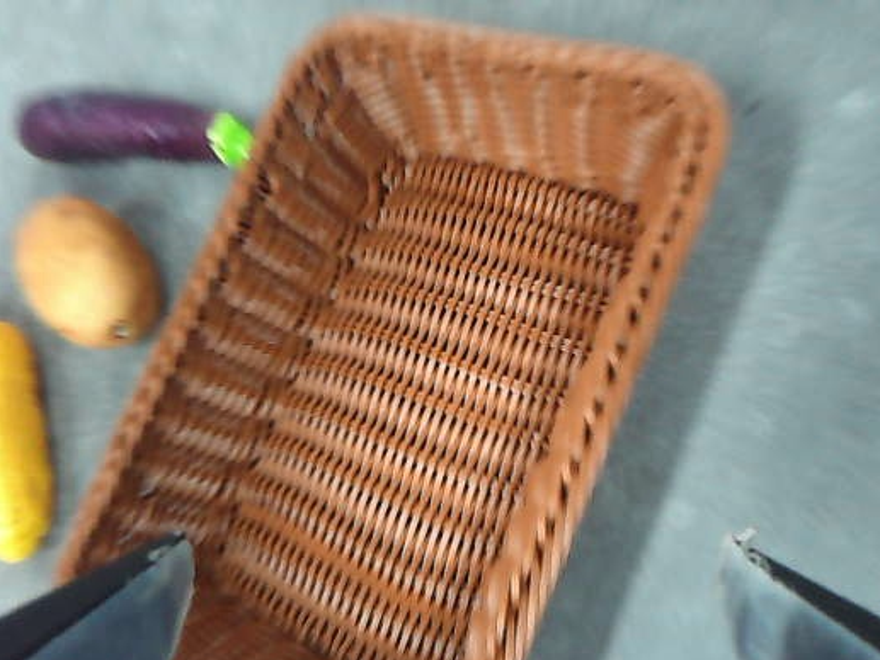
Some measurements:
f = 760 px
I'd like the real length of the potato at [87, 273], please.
Around 8.4cm.

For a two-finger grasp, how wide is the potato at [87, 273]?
Around 5.9cm.

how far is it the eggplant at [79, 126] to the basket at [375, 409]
Around 23.8cm.

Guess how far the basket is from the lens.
Around 34.1cm.

